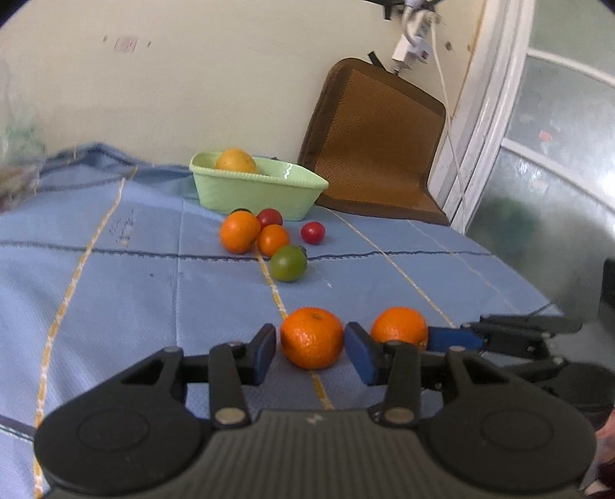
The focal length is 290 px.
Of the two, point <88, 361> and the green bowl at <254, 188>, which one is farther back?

Farther: the green bowl at <254, 188>

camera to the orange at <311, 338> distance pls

The orange at <311, 338> sits about 6 inches away.

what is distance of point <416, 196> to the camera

The camera is 26 inches from point <416, 196>.

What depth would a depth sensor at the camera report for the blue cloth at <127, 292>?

The blue cloth at <127, 292> sits about 7 inches away.

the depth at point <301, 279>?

10 inches, roughly.

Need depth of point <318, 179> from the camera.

15 inches, roughly.

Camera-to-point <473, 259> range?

Depth: 17 inches.

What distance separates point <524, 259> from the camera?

22 inches or so.

